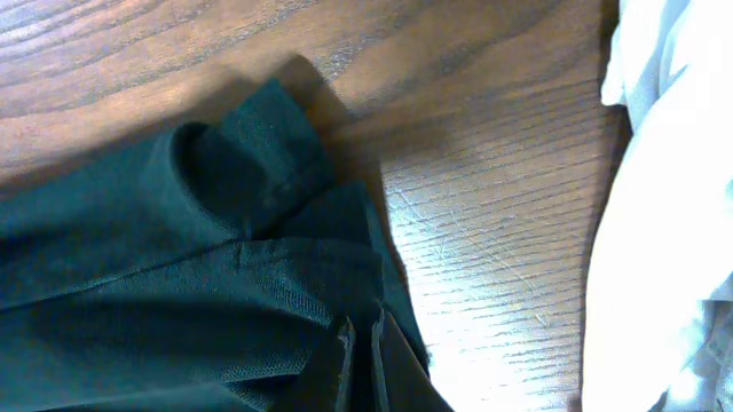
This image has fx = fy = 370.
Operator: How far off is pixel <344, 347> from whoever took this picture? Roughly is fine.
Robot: 8 centimetres.
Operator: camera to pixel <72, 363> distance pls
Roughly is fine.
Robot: 20 centimetres.
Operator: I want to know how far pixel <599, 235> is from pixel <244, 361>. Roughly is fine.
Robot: 16 centimetres.
